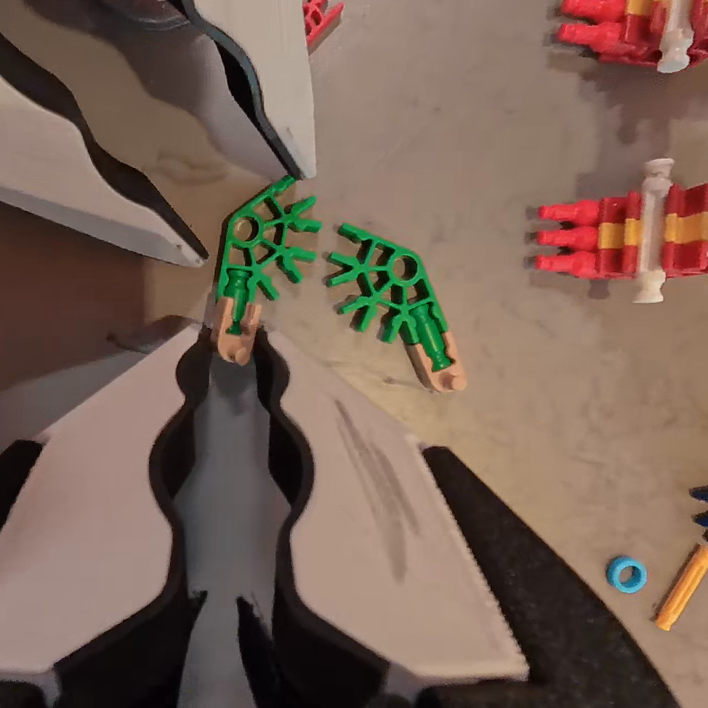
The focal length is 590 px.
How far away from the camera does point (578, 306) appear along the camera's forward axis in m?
0.173

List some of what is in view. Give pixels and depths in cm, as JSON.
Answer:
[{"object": "green connector", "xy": [262, 252], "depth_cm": 15.3}, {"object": "tan clip", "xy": [234, 330], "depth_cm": 14.3}]

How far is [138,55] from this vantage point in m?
0.145

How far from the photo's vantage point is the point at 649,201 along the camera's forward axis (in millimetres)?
159

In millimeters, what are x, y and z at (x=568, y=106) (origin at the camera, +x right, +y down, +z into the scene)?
(51, -63, 171)

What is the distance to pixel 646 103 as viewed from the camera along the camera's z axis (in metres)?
0.175

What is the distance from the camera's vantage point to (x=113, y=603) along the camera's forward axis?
6.4 cm

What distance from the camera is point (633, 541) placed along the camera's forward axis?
0.586ft

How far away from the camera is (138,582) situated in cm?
6.6

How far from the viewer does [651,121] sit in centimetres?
17.6
